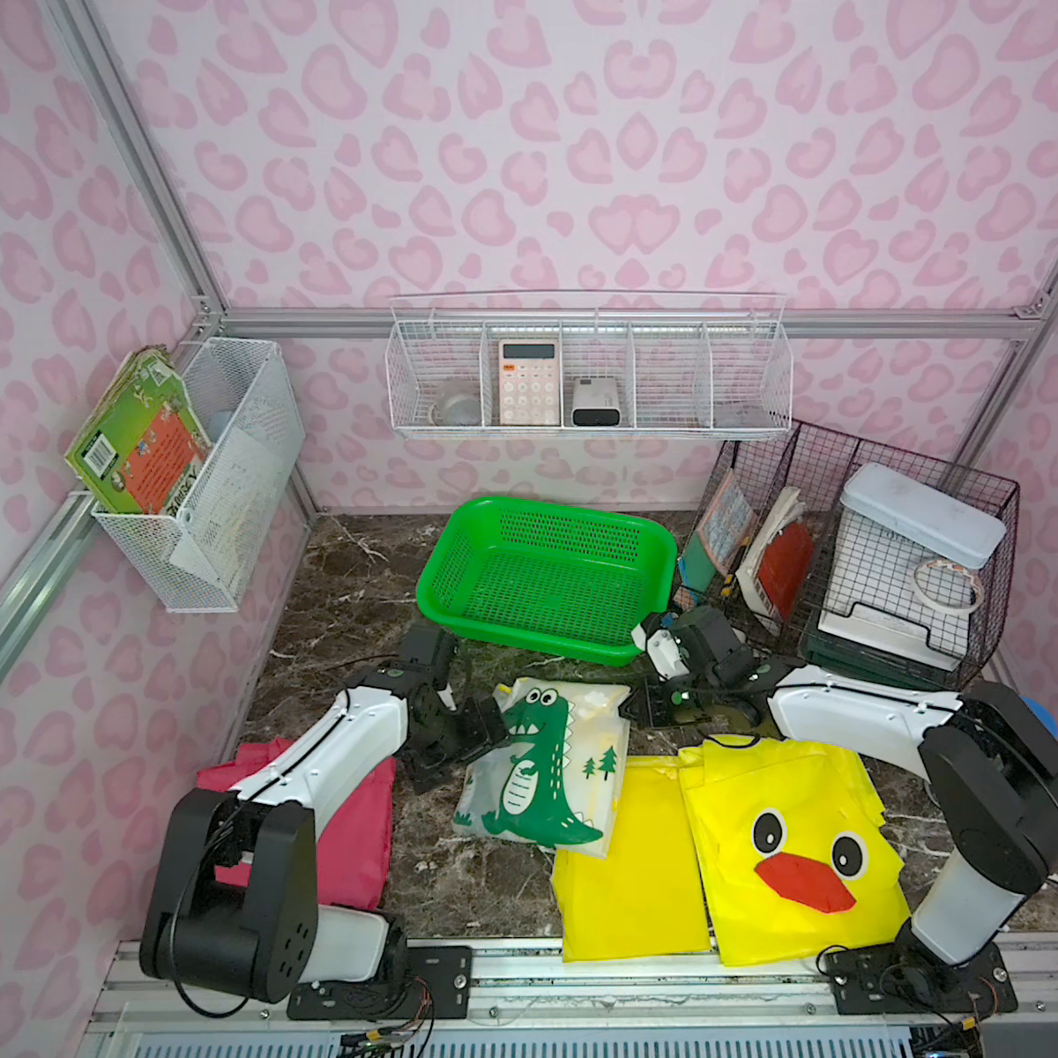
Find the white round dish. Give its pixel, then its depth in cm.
(460, 409), 94.5 cm
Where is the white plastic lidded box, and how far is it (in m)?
(905, 555), 0.887 m
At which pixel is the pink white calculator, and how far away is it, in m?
(530, 372), 0.954 m
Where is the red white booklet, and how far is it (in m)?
(773, 577), 1.033 m
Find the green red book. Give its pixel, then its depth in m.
(146, 444), 0.739 m
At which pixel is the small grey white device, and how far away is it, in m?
(595, 403), 0.927 m
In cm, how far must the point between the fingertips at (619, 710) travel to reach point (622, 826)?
14.6
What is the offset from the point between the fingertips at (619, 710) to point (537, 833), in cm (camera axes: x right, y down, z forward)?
-10.5, 13.9, -6.9
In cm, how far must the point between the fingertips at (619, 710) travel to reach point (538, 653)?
19.3
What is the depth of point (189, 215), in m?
0.865
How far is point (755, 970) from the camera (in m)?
0.755
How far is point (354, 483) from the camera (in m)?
1.228
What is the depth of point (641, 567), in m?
1.115
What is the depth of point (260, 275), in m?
0.934
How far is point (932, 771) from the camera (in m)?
0.487
